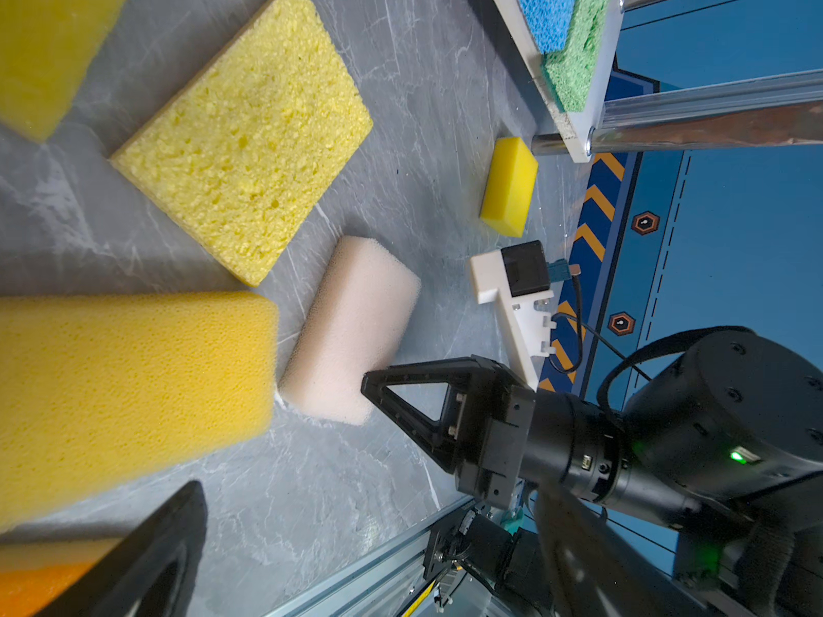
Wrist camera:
**How deep is the smooth pale sponge located at column 355, row 326 relative to the fingertips, in the gripper's pointing direction, in inches? Just the number.**
5

**Tell me the horizontal and vertical moves to align the end effector with the green sponge located at column 567, row 67. Give it in inches. Just the number. Count right and up as positive.**
+6, +5

**Give me the depth of the green sponge located at column 567, row 67. Give it in inches. Just the number.**
11

**My fingers vs the yellow smooth sponge located at column 101, row 388: how far apart, left to right, in inches? Just the number. Use signs: + is right.**
-4

